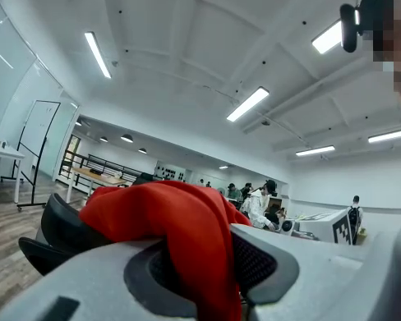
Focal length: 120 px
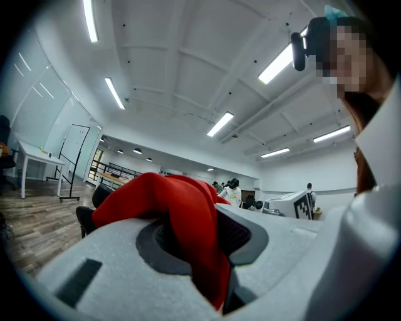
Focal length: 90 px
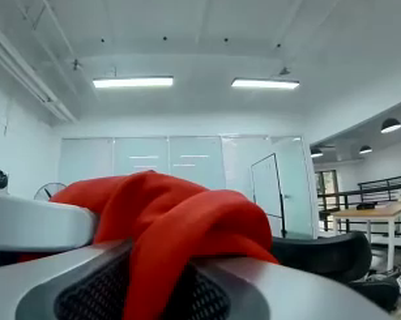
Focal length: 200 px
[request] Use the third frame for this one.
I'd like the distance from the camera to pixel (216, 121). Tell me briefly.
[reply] Pixel (216, 121) lies at roughly 4.32 m from the camera.
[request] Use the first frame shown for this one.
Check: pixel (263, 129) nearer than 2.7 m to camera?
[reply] nope
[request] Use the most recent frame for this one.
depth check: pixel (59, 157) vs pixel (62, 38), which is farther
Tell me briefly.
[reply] Comparing how far pixel (59, 157) and pixel (62, 38) are from the camera, the farther is pixel (59, 157).
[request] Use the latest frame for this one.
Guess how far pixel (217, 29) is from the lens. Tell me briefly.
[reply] The estimated depth of pixel (217, 29) from the camera is 2.98 m.
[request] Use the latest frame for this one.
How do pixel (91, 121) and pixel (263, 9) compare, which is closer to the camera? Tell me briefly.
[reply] Comparing pixel (91, 121) with pixel (263, 9), the nearer to the camera is pixel (263, 9).
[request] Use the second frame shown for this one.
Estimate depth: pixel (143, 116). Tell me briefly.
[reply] The distance from the camera to pixel (143, 116) is 3.77 m.
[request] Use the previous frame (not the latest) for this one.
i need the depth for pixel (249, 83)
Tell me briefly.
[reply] Pixel (249, 83) sits 1.88 m from the camera.
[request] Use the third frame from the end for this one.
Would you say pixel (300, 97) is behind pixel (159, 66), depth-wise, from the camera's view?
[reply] nope
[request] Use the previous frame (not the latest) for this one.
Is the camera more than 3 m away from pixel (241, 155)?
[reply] yep
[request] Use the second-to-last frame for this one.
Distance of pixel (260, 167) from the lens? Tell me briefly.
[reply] The camera is separated from pixel (260, 167) by 5.31 m.
